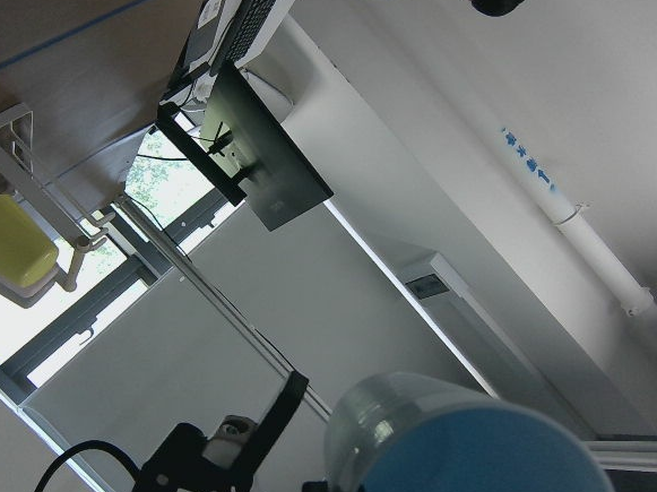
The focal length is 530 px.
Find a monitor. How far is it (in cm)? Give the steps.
Pixel: (245, 153)
Edges: (206, 108), (292, 218)
Span in the image = sqrt((292 - 206)**2 + (218 - 108)**2) = 140 px
True span ~ 31.4 cm
Depth = focal length * true span / span in the image = 530 * 31.4 / 140 = 118.9 cm
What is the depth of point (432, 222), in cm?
251.2
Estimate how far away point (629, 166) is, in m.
2.506
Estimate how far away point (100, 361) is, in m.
2.271
